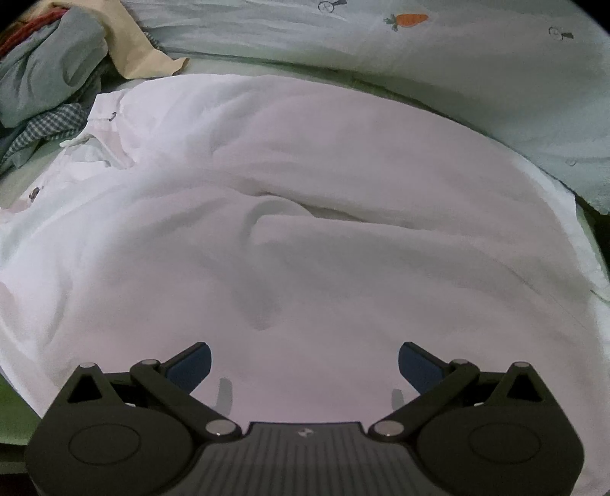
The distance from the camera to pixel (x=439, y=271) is 22.0 cm.
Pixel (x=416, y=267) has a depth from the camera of 21.9 cm.
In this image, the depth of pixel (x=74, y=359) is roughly 13.9 cm.
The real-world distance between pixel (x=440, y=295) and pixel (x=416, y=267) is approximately 3.1 cm.
